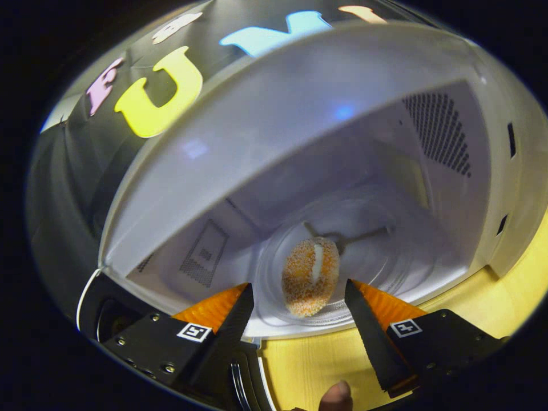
Operator: Is the camera more than 22 centimetres away from the point at (373,305)? Write 1 for yes and 0 for no.
Robot: 0
Operator: Measure the point at (216,331) to the point at (370,296), straight line.
Robot: roughly 10 centimetres
Operator: How far away from the viewer does the point at (362,299) sit?
Robot: roughly 10 centimetres
Operator: Which sits closer to the camera, the point at (210,336) or the point at (419,291), in this frame?
Robot: the point at (210,336)
Operator: Tell me how far into the scene the point at (224,310) sits, measured from the camera.
Robot: roughly 10 centimetres
Operator: What's the camera's distance to the point at (370,296)?
Robot: roughly 10 centimetres
